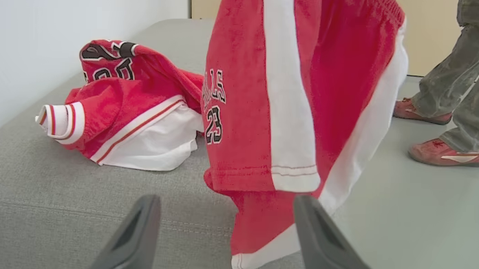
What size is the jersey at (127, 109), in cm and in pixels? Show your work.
Actual span ≈ 15.4 cm
Edges: (100, 164), (156, 52)
Span in pixels = √((156 - 100)² + (164 - 52)²) = 125 px
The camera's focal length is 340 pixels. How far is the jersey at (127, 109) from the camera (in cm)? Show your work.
Depth = focal length · actual span / span in pixels = 340 · 15.4 / 125 = 41.9 cm
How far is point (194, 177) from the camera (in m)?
0.41
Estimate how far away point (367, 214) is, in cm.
91.1
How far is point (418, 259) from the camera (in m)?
0.79
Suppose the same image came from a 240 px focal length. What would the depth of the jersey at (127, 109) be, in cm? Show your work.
Depth = focal length · actual span / span in pixels = 240 · 15.4 / 125 = 29.6 cm
